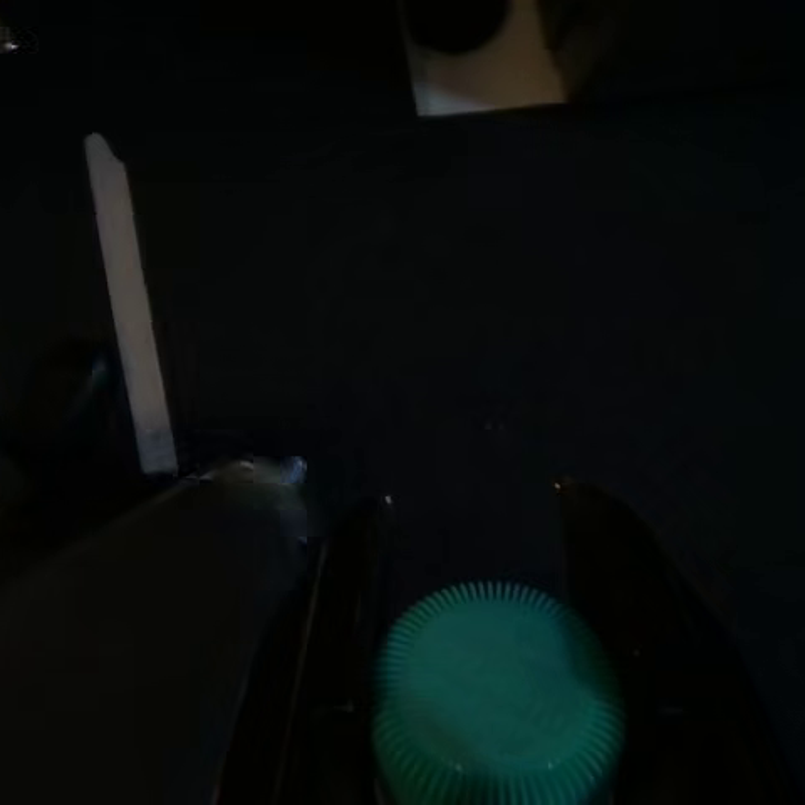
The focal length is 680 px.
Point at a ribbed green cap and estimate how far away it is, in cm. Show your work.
Position in the image: (498, 708)
Endpoints: (376, 693), (618, 693)
Span in the image = 618 - 376 = 242 px
Physical span ≈ 2.6 cm
Distance from the camera = focal length · physical span / span in the image = 680 · 2.6 / 242 = 7.3 cm
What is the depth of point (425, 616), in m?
0.082
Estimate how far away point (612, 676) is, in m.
0.075
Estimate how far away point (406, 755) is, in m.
0.070
